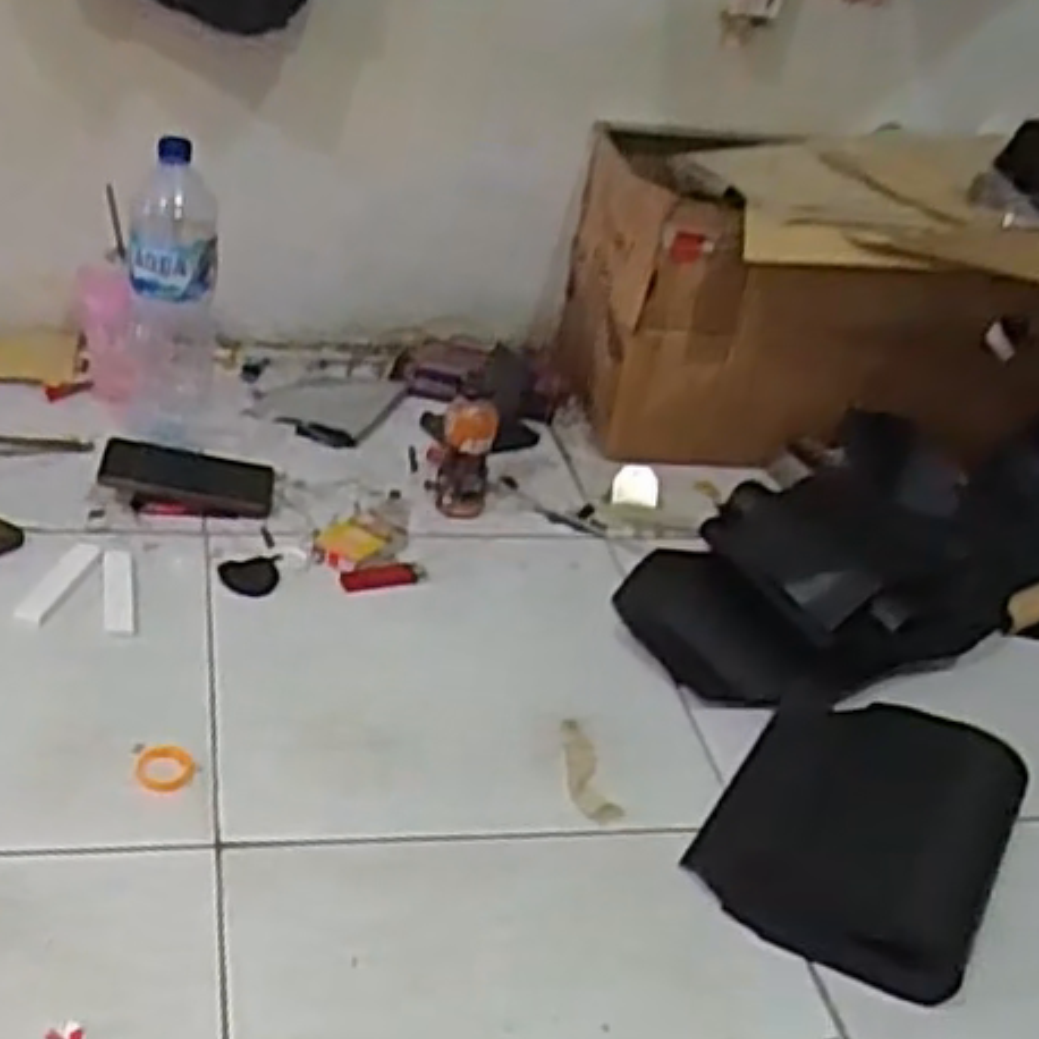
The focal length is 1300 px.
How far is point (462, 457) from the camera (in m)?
1.276
